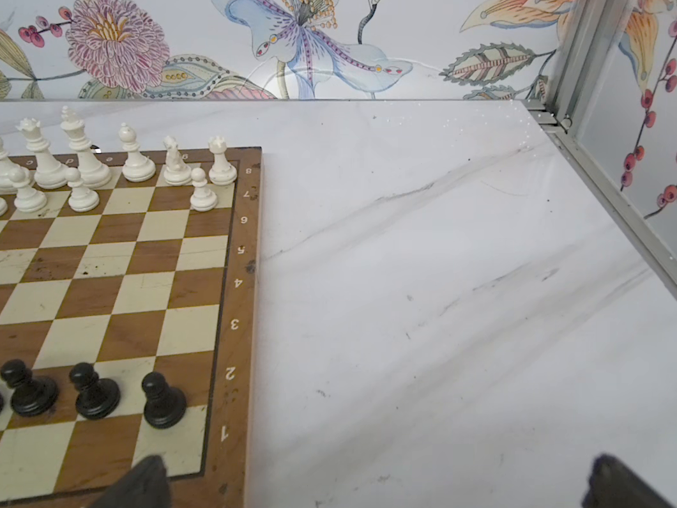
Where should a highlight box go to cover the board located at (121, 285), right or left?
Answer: left
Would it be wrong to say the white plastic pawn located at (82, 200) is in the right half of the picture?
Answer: yes
